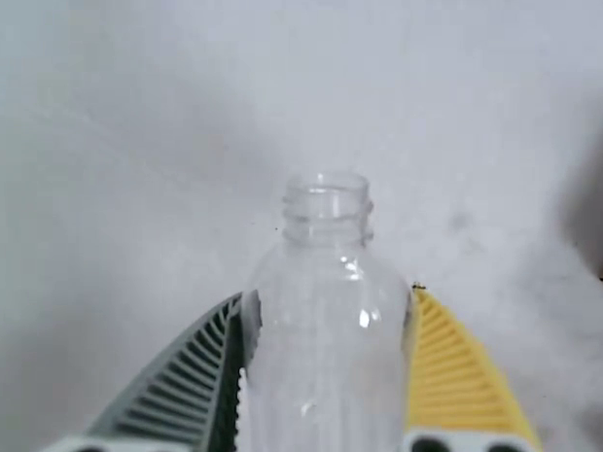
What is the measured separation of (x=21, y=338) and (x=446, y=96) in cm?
24.1

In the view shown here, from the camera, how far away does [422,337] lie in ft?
0.36

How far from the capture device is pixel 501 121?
22.8 centimetres

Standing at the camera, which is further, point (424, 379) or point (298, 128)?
point (298, 128)

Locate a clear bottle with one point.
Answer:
(325,314)

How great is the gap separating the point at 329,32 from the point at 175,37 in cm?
8.0

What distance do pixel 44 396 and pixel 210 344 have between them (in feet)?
0.50

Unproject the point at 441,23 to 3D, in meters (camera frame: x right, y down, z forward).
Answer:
(0.074, -0.107, 0.233)

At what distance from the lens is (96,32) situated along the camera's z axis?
0.23 m

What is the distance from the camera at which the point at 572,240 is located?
22.2 centimetres

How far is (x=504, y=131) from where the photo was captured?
0.23m

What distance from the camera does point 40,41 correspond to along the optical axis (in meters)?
0.22

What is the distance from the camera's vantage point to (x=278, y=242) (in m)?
0.22

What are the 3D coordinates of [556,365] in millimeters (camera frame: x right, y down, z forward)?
(125, 68, 215)

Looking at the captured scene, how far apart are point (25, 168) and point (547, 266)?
0.862 feet

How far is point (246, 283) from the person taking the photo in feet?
0.71
